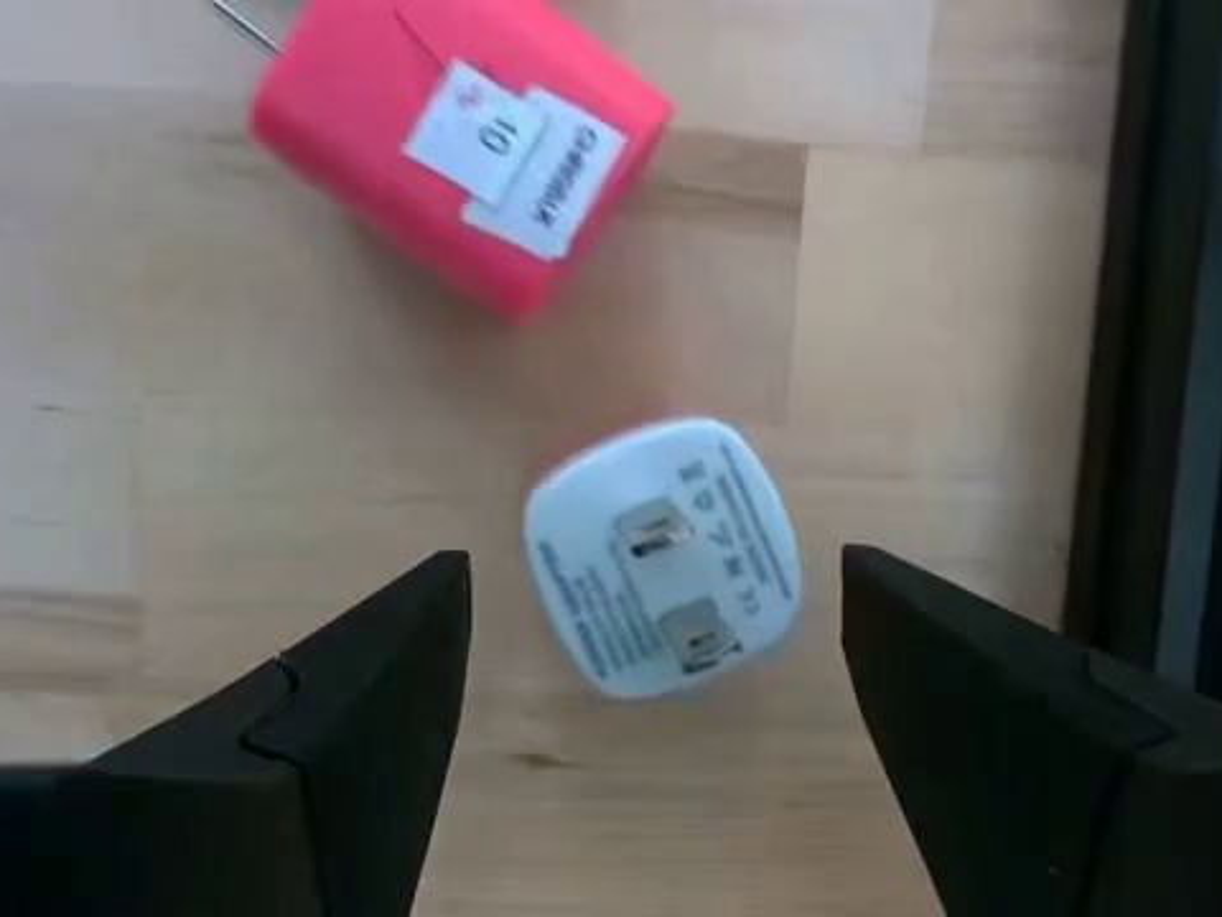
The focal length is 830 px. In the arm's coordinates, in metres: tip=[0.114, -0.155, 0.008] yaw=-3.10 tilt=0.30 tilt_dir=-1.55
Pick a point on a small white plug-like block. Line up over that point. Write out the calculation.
Small white plug-like block: at (660, 554)
Spot straight below the gripper: (675, 594)
Error right in the image ≈ -0.003 m
Error up in the image ≈ 0.007 m
Image right, in the arm's axes = (cos(yaw), sin(yaw)) = (cos(-3.10), sin(-3.10)) = (-0.999, -0.042)
Image up, in the arm's axes = (-sin(yaw), cos(yaw)) = (0.042, -0.999)
Move = error right × image right + error up × image up = -0.003 × (-0.999, -0.042) + 0.007 × (0.042, -0.999) = (0.003, -0.007) m
Goal = tip + move = (0.114, -0.155) + (0.003, -0.007) = (0.117, -0.162) m
Distance to move = √(0.003² + (-0.007)²) = 0.008 m
Already lined up (within 0.02 m)? 0.008 < 0.02, so yes
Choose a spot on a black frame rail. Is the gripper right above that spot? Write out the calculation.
Black frame rail: at (1200, 332)
Spot straight below the gripper: (675, 594)
Error right in the image ≈ 0.073 m
Error up in the image ≈ 0.034 m
Image right, in the arm's axes = (cos(yaw), sin(yaw)) = (cos(-3.10), sin(-3.10)) = (-0.999, -0.042)
Image up, in the arm's axes = (-sin(yaw), cos(yaw)) = (0.042, -0.999)
Move = error right × image right + error up × image up = 0.073 × (-0.999, -0.042) + 0.034 × (0.042, -0.999) = (-0.071, -0.037) m
Goal = tip + move = (0.114, -0.155) + (-0.071, -0.037) = (0.043, -0.192) m
Distance to move = √((-0.071)² + (-0.037)²) = 0.080 m
Lined up (within 0.02 m)? 0.080 ≥ 0.02, so no
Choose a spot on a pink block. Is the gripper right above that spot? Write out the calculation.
Pink block: at (464, 141)
Spot straight below the gripper: (675, 594)
Error right in the image ≈ -0.025 m
Error up in the image ≈ 0.053 m
Image right, in the arm's axes = (cos(yaw), sin(yaw)) = (cos(-3.10), sin(-3.10)) = (-0.999, -0.042)
Image up, in the arm's axes = (-sin(yaw), cos(yaw)) = (0.042, -0.999)
Move = error right × image right + error up × image up = -0.025 × (-0.999, -0.042) + 0.053 × (0.042, -0.999) = (0.027, -0.052) m
Goal = tip + move = (0.114, -0.155) + (0.027, -0.052) = (0.141, -0.207) m
Distance to move = √(0.027² + (-0.052)²) = 0.059 m
Lined up (within 0.02 m)? 0.059 ≥ 0.02, so no
